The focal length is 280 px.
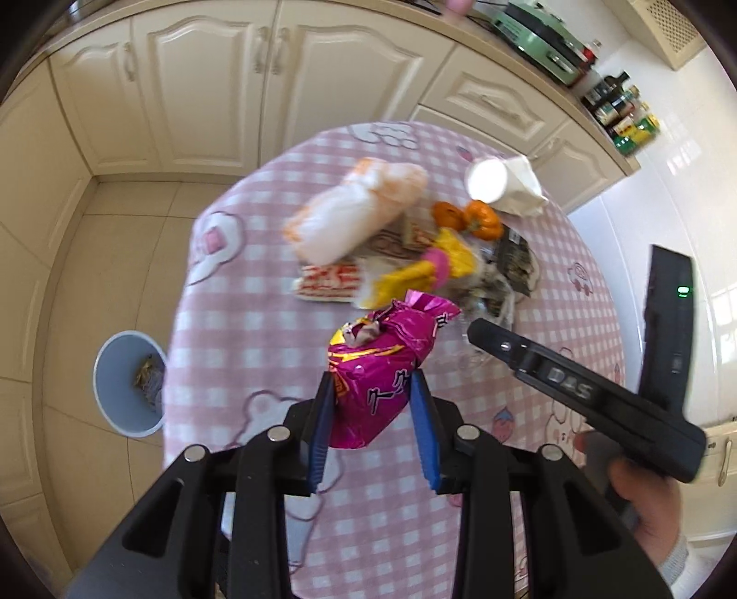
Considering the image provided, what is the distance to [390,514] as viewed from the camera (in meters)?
0.160

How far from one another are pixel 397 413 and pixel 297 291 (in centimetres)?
10.1

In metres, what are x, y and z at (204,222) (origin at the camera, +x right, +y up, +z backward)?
(-0.133, 0.068, -0.191)

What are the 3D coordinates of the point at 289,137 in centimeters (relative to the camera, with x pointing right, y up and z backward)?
(-25.0, 51.8, -72.5)

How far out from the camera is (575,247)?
33.0 cm

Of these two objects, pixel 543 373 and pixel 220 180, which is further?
pixel 220 180

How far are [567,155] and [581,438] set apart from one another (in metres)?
0.885

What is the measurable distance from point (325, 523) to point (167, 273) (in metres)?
0.950

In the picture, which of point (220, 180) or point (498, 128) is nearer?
point (498, 128)

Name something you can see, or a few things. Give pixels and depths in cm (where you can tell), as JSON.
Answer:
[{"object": "red-white wrapper", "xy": [329, 281], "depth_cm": 18.4}, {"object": "paper cup", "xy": [484, 179], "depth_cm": 25.4}, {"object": "pink checked table", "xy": [239, 332], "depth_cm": 16.5}, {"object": "pale blue trash bin", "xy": [129, 385]}, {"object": "magenta snack wrapper", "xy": [382, 368], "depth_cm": 11.4}]

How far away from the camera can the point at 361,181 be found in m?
0.165

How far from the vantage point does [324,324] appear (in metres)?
0.186

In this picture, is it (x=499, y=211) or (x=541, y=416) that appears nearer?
(x=541, y=416)

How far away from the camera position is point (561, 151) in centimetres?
66.1

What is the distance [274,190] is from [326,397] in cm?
17.3

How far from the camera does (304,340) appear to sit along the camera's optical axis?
0.179 m

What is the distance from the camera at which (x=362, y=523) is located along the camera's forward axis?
5.98 inches

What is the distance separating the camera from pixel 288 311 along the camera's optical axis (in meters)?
0.180
